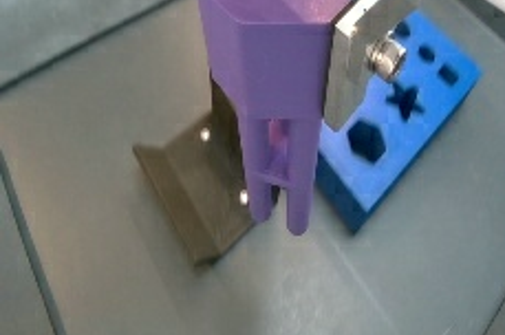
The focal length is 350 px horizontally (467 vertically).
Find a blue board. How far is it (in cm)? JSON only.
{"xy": [360, 164], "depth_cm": 35.3}
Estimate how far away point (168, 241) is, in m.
0.35
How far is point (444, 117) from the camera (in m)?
0.39
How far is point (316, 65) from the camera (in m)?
0.13
